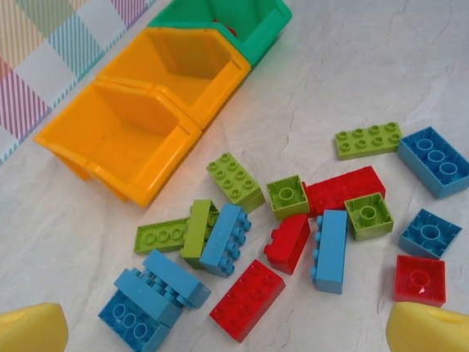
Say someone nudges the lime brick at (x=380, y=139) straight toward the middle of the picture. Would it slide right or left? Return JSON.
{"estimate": "left"}
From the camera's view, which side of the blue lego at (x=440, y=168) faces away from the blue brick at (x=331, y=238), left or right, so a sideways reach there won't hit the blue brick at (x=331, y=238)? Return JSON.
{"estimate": "right"}
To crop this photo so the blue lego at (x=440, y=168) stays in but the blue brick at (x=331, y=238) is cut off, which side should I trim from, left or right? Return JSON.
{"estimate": "left"}
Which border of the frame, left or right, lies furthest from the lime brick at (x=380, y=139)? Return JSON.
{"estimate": "left"}
